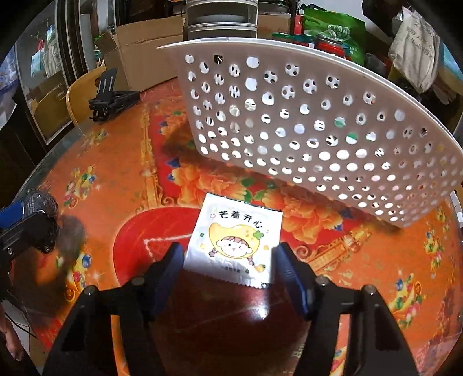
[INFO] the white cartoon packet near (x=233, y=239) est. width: 2.5 inches
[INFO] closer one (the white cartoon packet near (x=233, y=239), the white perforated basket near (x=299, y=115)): The white perforated basket
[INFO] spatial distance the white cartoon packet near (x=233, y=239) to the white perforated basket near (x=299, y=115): 3.9 inches
